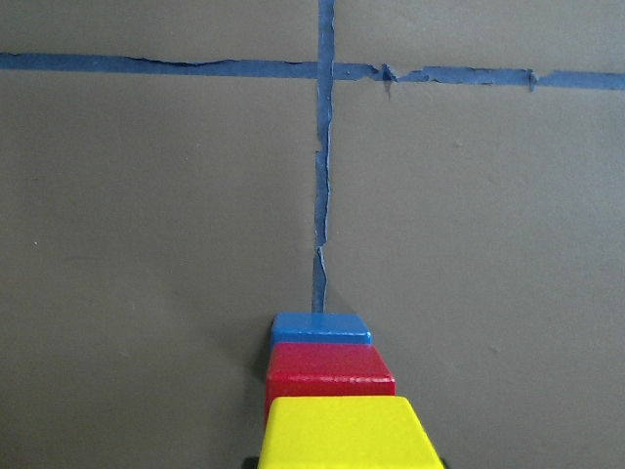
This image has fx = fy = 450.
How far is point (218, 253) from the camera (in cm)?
26.9
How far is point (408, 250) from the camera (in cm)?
27.3
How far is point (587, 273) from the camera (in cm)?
27.7
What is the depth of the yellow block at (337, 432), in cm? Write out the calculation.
Real size ~ 4.9 cm
Edges: (266, 432), (424, 432)
Size in the image = 424 - 266 = 158 px
Distance from the camera = focal length * real size / size in the image = 450 * 4.9 / 158 = 14.0 cm
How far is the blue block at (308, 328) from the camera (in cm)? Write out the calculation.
Real size ~ 5.0 cm
Edges: (271, 329), (367, 327)
Size in the image = sqrt((367 - 271)**2 + (329 - 327)**2) = 96 px
Distance from the camera = focal length * real size / size in the image = 450 * 5.0 / 96 = 23.4 cm
